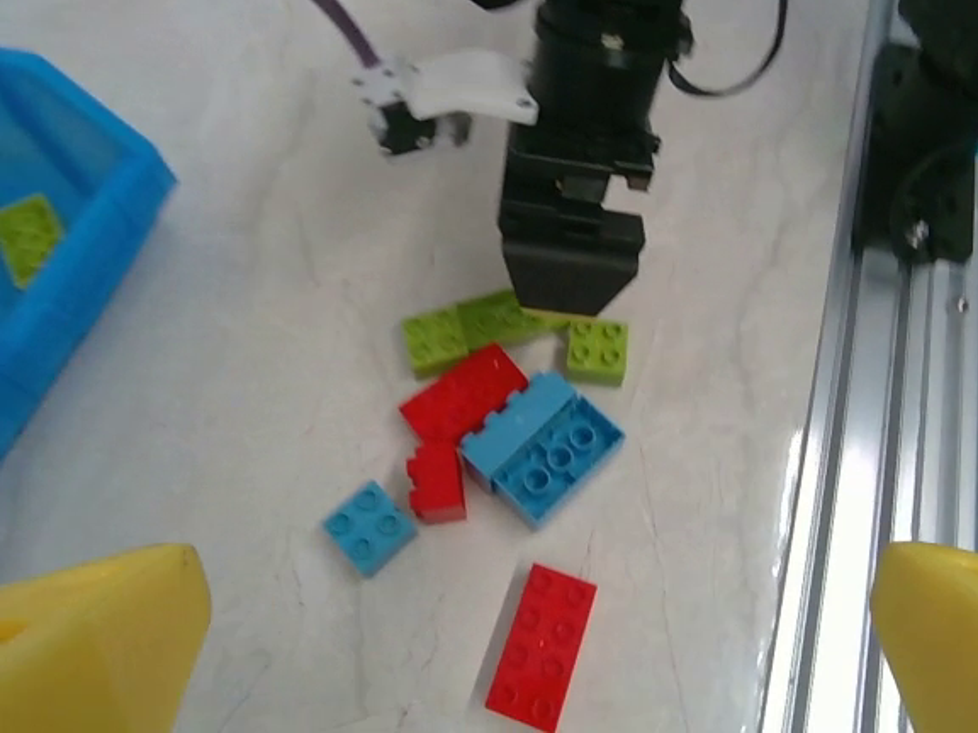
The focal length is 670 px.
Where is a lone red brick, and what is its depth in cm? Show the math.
Location: (544, 640)
Opposite edges: (508, 636), (577, 660)
Size in the image = sqrt((577 - 508)^2 + (660 - 636)^2) = 73 px
True size ≈ 3.2 cm
Depth = focal length * true size / size in the image = 670 * 3.2 / 73 = 29.4 cm
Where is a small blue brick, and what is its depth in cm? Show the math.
Location: (369, 526)
Opposite edges: (344, 503), (396, 554)
Size in the image = sqrt((396 - 344)^2 + (554 - 503)^2) = 73 px
True size ≈ 3.5 cm
Depth = focal length * true size / size in the image = 670 * 3.5 / 73 = 32.1 cm
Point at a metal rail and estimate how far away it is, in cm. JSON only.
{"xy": [883, 430], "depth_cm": 36.2}
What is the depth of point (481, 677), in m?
0.30
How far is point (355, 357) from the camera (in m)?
0.38
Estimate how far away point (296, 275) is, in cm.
40.9
